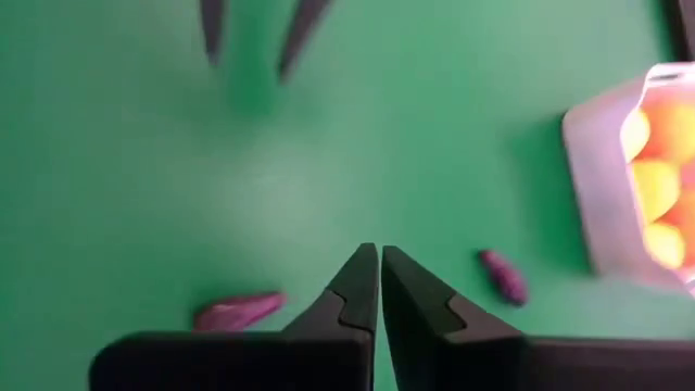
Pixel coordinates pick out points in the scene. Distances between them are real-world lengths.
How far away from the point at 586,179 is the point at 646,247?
0.076 m

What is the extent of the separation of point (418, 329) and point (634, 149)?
14.19 inches

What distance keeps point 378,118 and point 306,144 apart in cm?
6.5

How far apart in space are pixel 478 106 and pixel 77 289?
1.079 ft

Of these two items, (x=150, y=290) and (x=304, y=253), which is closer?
(x=150, y=290)

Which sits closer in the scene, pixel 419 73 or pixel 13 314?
pixel 13 314

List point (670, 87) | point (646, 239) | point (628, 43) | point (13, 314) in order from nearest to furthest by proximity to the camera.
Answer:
point (13, 314) → point (646, 239) → point (670, 87) → point (628, 43)

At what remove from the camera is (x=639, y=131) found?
31.4cm

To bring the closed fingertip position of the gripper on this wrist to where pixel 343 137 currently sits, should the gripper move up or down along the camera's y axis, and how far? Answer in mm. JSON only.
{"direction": "up", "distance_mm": 64}

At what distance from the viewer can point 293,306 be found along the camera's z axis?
24.2cm

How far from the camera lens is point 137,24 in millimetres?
224

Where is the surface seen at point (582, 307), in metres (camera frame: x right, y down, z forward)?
(0.230, 0.110, 0.344)

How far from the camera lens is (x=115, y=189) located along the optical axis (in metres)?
0.210

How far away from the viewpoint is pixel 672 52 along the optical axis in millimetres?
449

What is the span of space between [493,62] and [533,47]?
6.2 centimetres

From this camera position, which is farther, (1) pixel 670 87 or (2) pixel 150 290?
(1) pixel 670 87

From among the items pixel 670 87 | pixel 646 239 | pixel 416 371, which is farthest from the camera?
pixel 670 87

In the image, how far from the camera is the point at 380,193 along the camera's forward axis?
276mm

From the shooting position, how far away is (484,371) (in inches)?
1.75

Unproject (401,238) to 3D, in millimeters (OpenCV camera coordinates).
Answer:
(41, 33, 278)

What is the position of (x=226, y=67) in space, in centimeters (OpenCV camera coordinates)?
(-8.5, -8.9, 24.2)

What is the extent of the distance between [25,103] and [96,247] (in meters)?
0.090

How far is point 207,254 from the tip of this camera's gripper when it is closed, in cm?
15.6

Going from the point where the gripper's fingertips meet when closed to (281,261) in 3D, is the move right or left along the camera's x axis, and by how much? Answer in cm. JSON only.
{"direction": "left", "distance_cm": 5.7}

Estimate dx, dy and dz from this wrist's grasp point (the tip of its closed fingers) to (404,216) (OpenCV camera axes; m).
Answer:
(0.033, -0.002, 0.172)

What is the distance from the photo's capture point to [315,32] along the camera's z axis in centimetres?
27.0

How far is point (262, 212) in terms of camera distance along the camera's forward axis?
9.48 inches
